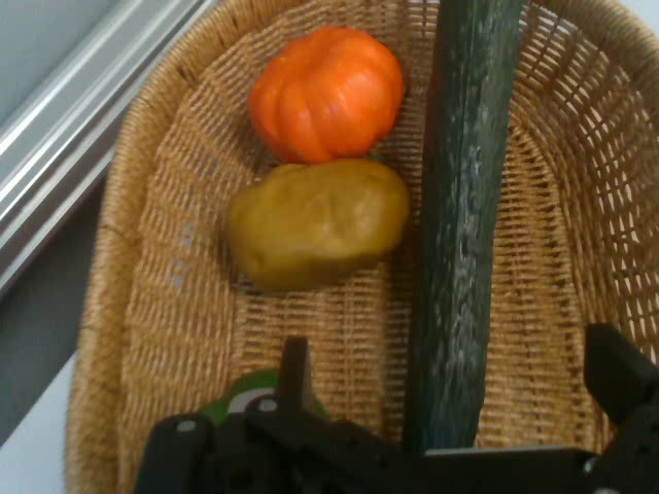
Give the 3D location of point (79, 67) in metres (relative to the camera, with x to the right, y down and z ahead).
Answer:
(-0.169, -0.121, 0.426)

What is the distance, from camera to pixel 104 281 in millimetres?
267

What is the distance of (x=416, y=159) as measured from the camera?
0.348m

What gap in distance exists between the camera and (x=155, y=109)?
1.030ft

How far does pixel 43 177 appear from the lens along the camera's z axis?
0.394 meters

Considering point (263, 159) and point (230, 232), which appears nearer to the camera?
point (230, 232)

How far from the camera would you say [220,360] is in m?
0.306

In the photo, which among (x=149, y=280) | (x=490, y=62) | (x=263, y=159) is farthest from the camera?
(x=263, y=159)

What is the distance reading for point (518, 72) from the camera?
350mm

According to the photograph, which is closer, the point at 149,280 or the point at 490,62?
the point at 490,62

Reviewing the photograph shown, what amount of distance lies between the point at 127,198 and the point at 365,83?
0.412 ft

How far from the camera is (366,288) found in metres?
0.323

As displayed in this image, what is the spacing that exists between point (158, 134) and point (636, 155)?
0.760 ft

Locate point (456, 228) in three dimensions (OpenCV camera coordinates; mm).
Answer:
(49, -7, 241)

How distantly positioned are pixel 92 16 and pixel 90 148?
4.27 inches

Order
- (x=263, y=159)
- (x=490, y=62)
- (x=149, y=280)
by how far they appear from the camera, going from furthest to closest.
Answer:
1. (x=263, y=159)
2. (x=149, y=280)
3. (x=490, y=62)

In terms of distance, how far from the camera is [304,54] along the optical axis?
1.054 feet

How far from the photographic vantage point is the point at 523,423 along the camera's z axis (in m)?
0.286

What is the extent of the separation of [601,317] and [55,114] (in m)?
0.351

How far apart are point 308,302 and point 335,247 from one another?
0.160 ft

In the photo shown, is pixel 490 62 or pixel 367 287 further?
pixel 367 287

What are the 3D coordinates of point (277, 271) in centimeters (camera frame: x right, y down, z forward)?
(-2.5, 1.2, 29.2)

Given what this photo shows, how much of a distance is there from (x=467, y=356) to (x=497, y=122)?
0.302 ft
